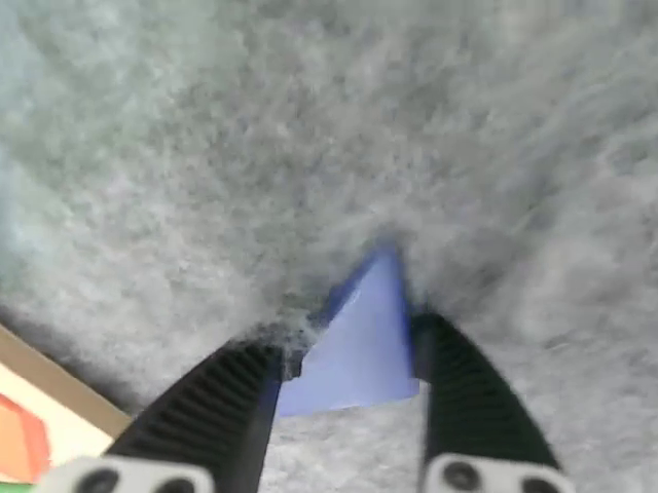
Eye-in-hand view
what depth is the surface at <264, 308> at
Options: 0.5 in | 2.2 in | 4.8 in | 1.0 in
4.8 in
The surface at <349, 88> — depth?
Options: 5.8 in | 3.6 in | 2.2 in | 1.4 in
3.6 in
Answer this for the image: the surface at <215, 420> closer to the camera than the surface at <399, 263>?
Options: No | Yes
Yes
